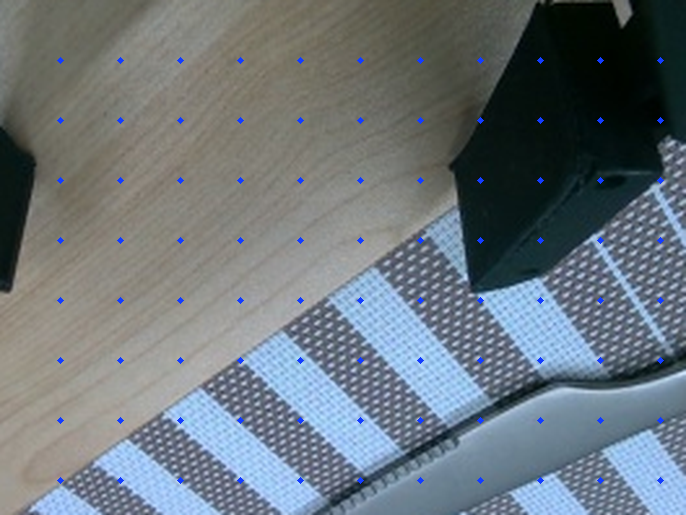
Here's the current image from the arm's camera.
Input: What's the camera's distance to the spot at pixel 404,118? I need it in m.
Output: About 0.098 meters
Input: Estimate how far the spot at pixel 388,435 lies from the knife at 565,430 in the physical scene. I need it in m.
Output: About 0.037 meters
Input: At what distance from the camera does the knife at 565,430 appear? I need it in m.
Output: About 0.127 meters
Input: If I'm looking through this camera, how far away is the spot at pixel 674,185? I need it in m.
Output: About 0.109 meters
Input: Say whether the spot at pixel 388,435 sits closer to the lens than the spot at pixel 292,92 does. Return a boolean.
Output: False
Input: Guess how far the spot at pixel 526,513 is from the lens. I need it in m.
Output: About 0.144 meters
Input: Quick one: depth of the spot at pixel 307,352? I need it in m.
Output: About 0.117 meters
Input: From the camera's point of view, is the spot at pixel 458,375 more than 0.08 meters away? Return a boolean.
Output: True
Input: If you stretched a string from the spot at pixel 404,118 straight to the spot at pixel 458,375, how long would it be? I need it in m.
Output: About 0.056 meters
